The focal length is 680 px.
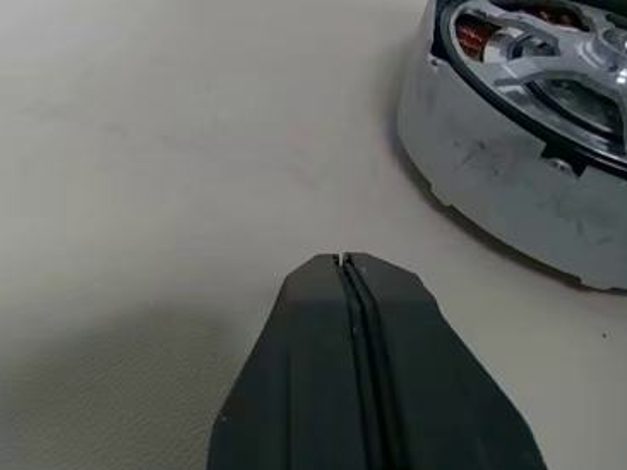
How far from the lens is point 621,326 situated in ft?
0.465

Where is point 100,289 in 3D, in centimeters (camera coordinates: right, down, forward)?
(-3.7, 0.9, 11.8)

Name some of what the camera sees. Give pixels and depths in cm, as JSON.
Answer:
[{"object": "shiny spoked rotor", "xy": [621, 83], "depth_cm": 15.5}, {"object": "round copper-wound motor housing", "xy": [607, 160], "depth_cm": 12.9}]

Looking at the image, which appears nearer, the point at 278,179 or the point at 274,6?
the point at 278,179

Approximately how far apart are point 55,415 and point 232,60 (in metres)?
0.106

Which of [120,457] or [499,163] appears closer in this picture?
[120,457]

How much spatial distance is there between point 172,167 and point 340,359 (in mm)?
86

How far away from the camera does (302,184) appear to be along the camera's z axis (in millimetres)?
149

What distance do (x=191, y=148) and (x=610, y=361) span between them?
97 millimetres

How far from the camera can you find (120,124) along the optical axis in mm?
150

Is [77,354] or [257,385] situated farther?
[77,354]

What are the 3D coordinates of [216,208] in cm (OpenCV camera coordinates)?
(-2.0, -0.5, 13.8)

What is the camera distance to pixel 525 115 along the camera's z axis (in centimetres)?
13.5

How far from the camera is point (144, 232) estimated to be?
129 millimetres

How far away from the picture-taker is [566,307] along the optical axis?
142 millimetres

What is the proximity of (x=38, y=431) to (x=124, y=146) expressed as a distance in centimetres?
6.7

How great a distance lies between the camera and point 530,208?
139 millimetres

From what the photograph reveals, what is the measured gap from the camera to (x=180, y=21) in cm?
18.4
